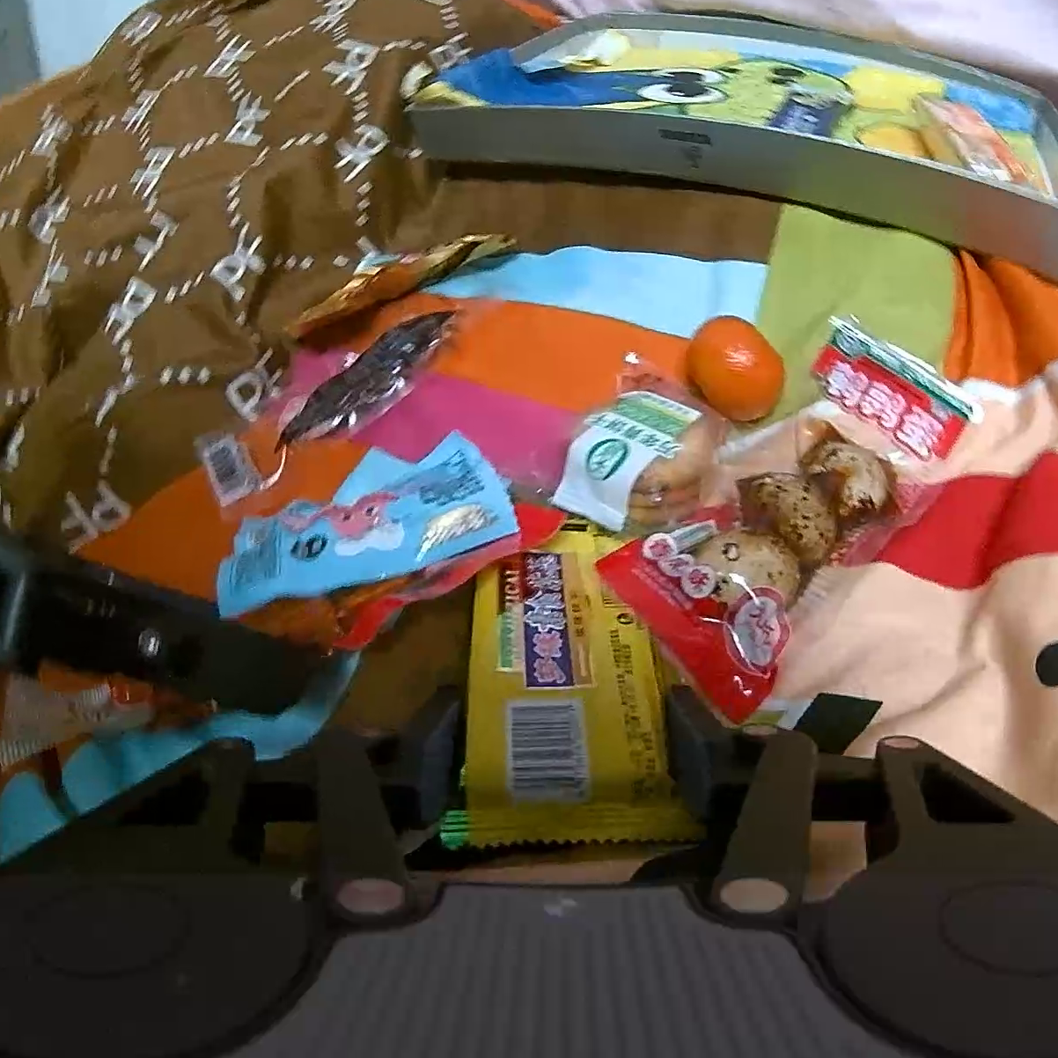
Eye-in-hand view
Determine the vector, in centimetres, from the camera's origin to the yellow snack packet, with components along x right, y down, z forward. 0.0, 3.4, 13.3
